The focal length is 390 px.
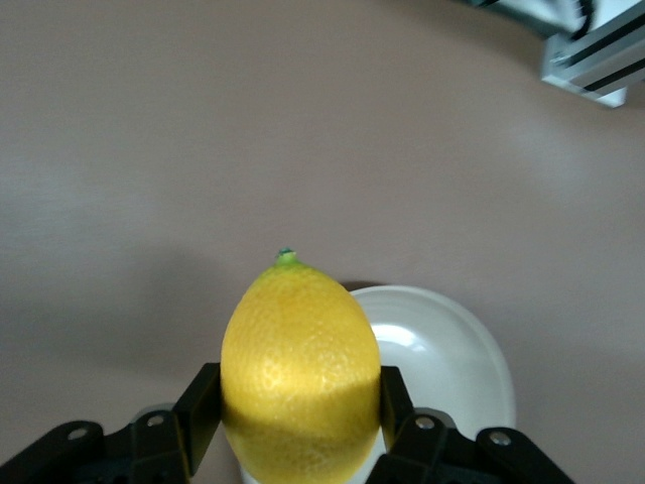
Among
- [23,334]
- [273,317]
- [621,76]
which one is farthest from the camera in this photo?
[621,76]

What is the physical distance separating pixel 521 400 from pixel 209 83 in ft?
1.14

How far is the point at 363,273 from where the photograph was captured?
296 mm

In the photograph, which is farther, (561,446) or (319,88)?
(561,446)

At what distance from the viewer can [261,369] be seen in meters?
0.12

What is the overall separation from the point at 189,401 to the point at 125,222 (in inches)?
6.95

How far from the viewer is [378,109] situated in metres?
0.30

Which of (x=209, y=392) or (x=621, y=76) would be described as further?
(x=621, y=76)

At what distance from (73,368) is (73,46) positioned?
213 mm

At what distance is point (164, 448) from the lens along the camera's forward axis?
0.10 meters

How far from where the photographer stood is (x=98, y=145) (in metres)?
0.26

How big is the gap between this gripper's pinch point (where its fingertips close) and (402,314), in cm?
14.1

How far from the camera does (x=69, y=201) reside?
255mm

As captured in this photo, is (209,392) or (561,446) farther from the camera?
(561,446)

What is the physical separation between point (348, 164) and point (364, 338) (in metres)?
0.18

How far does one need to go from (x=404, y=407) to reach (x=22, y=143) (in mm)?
280

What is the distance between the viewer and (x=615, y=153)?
349 millimetres

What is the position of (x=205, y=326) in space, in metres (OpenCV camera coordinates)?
(-0.084, 0.055, 0.271)

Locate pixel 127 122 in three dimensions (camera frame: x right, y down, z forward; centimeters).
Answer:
(-13.5, -8.4, 26.4)

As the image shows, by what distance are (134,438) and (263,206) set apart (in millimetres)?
195

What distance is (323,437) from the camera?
12.1cm

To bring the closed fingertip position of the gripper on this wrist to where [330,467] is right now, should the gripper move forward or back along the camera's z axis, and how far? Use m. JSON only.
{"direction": "back", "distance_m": 0.041}

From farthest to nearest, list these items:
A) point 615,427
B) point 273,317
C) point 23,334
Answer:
point 615,427 → point 23,334 → point 273,317

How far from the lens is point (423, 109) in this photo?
31.1cm

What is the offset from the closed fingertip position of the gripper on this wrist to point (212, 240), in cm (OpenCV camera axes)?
(-6.9, -6.6, 10.9)

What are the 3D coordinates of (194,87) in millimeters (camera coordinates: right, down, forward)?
(-93, -112, 274)

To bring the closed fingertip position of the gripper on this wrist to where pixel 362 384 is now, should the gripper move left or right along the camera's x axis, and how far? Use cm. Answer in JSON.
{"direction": "right", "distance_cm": 2.3}
